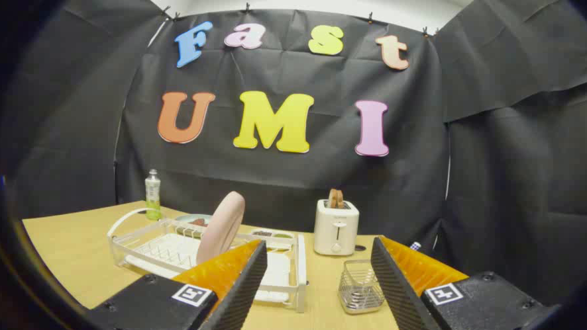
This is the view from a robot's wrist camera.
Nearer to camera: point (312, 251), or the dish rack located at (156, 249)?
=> dish rack located at (156, 249)
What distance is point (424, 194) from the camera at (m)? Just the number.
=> 0.886
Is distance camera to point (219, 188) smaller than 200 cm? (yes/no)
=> Yes.
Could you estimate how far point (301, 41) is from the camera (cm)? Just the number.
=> 97.3
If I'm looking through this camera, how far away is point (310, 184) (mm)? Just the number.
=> 938
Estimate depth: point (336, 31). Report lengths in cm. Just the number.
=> 97.6
